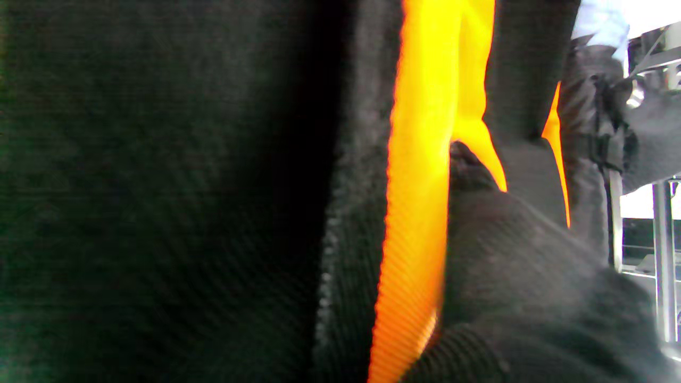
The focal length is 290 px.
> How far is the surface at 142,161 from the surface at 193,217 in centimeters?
As the crow flies, the surface at 142,161 to the surface at 193,217 is 1.7 centimetres.
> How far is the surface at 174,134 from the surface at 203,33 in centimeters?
As the crow flies, the surface at 174,134 to the surface at 203,33 is 2.5 centimetres.
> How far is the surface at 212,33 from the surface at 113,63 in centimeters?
As the crow flies, the surface at 212,33 to the surface at 113,63 is 2.3 centimetres.
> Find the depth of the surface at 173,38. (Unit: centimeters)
The camera sees the surface at 173,38 at a depth of 6.7 centimetres.
